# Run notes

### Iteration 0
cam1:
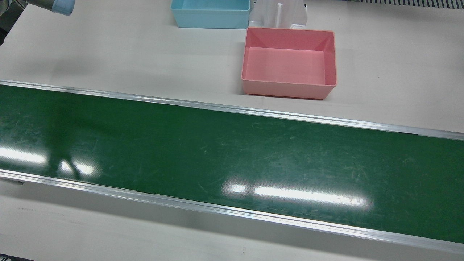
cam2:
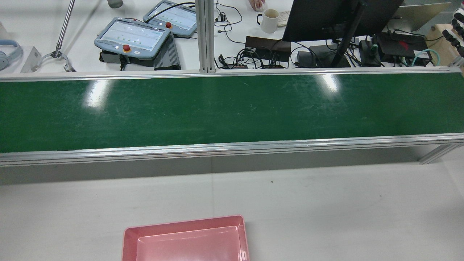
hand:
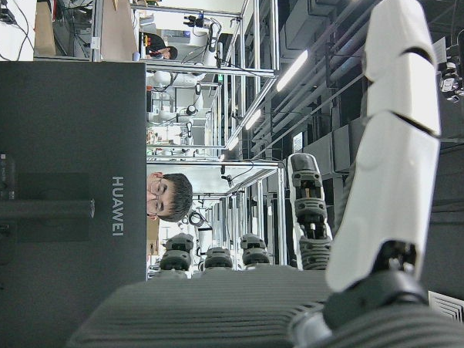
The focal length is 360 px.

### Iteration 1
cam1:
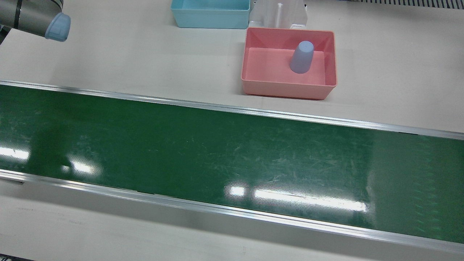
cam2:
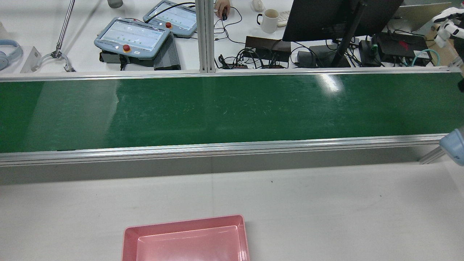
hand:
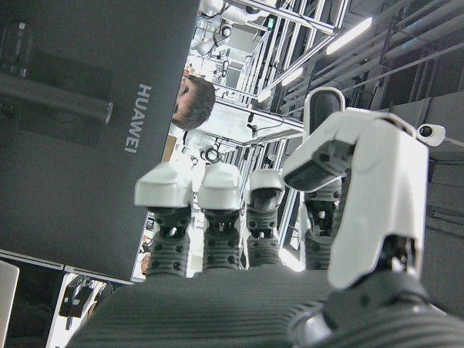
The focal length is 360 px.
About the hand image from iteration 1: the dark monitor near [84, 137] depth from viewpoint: 56.5 cm
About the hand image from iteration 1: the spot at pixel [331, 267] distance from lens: 9.1 cm
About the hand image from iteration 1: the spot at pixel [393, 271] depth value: 7.6 cm
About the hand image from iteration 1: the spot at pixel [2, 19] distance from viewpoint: 53.2 cm
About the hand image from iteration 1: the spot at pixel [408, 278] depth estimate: 7.4 cm
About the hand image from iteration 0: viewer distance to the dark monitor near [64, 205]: 57.3 cm
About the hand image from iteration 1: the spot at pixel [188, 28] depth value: 55.3 cm
